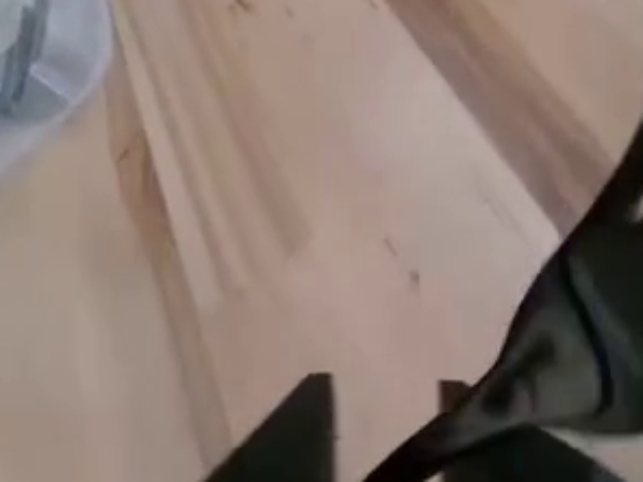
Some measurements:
> Estimate the distance from the camera to the point at [511, 68]. Use centimeters. Don't use digits.
sixteen centimetres
> Less than 6.4 centimetres from the camera: is that where the point at [470, 326] is? Answer yes or no.
no
> Find the distance between the point at [437, 116] and the camera. Use centimeters. Don't use digits.
seventeen centimetres
> How far off is the point at [461, 81] from whoever took this picture, in centimeters? Don't use digits.
seventeen centimetres
> Which is further into the scene, the point at [203, 307] or the point at [639, 305]?
the point at [203, 307]
> Give me the range from the camera to the point at [209, 270]. Use centimeters. Don't use digits.
nineteen centimetres
> How far is the point at [203, 307] away from the point at [461, 81], in centimeters? Don't use digits.
nine centimetres
> Measure the straight-line distance from the point at [511, 68] to the point at [437, 116]. Use centimeters. Don't use digits.
two centimetres
